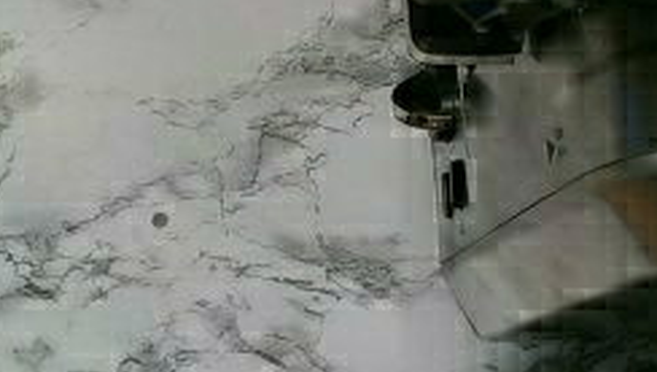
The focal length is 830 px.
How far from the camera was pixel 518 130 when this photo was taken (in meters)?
0.21

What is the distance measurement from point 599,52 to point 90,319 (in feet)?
0.70

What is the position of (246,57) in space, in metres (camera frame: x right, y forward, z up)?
(-0.033, 0.336, 0.052)

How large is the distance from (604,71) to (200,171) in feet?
0.62

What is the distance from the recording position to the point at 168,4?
33.9 cm

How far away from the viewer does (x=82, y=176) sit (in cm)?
32.0

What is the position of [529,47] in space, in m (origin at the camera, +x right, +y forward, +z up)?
(0.048, 0.199, 0.034)

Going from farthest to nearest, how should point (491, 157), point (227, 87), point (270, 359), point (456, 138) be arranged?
point (227, 87) → point (270, 359) → point (456, 138) → point (491, 157)

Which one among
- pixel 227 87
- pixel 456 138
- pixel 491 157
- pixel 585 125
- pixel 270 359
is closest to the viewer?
pixel 585 125

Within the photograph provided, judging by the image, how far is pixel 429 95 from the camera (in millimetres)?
273

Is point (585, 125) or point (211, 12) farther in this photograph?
point (211, 12)

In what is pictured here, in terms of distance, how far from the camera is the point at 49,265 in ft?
1.02

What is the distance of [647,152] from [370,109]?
18.1 centimetres

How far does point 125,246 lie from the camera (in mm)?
316

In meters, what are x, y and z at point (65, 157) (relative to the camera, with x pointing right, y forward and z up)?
(-0.101, 0.321, 0.011)

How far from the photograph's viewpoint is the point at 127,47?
33.4 cm

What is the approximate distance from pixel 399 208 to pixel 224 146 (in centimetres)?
7.3

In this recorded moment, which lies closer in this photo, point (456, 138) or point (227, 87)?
point (456, 138)

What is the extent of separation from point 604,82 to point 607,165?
0.02 metres

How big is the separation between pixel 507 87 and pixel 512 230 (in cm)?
3.8

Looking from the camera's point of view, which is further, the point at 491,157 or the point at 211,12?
the point at 211,12

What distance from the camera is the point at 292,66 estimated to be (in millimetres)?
337

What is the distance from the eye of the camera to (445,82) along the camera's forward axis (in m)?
0.27
